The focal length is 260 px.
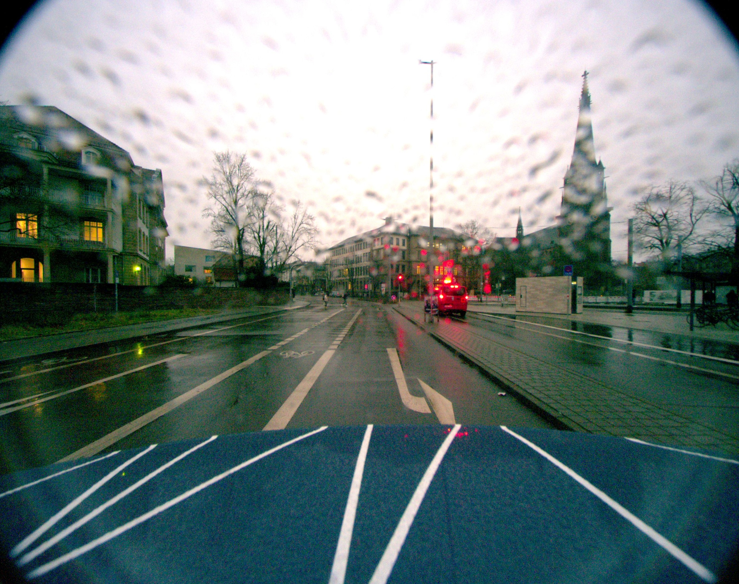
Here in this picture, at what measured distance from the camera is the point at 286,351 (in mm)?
7844

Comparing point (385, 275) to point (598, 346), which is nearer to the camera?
point (598, 346)

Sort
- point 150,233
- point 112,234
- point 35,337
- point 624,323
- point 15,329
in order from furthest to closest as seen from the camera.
point 150,233, point 112,234, point 624,323, point 15,329, point 35,337

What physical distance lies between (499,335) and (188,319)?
17591 millimetres

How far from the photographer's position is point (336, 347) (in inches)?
322

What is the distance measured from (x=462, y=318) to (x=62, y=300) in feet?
95.8

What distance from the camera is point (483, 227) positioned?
66.7 metres

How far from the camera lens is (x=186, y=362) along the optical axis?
266 inches

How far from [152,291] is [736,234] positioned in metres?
74.0

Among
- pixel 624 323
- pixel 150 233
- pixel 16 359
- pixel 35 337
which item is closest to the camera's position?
pixel 16 359

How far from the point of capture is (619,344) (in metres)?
8.70

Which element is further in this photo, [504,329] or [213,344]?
[504,329]

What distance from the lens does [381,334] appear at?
413 inches

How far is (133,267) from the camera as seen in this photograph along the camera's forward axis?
3123 cm

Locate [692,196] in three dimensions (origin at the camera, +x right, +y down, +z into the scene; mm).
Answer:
(51096, -15561, 41289)

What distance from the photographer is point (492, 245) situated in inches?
2478

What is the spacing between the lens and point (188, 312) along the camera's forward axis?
19080 millimetres

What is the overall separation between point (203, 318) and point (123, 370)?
465 inches

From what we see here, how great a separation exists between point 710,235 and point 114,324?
6426 centimetres

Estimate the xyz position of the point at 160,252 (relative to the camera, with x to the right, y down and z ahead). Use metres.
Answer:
(-38.24, -7.73, 47.15)

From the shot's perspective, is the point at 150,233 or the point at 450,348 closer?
the point at 450,348

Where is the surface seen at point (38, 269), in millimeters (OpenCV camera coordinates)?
(-34848, -2665, 27237)

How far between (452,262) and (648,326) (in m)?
59.3
